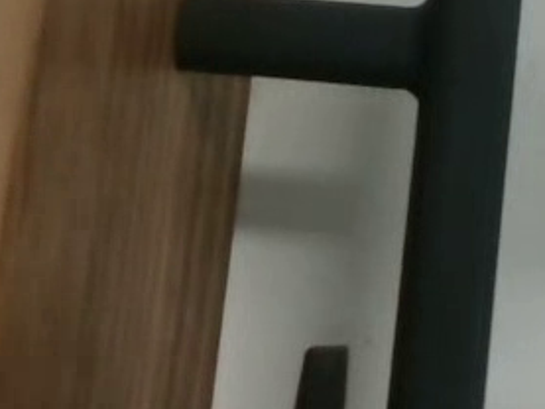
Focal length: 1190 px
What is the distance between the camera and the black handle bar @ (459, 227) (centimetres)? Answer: 18.0
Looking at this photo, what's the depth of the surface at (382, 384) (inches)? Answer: 9.9
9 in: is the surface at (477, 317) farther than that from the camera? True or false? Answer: False
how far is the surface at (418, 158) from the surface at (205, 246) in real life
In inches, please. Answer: 2.4
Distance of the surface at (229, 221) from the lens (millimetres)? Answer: 254
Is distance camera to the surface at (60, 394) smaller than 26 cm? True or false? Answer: True
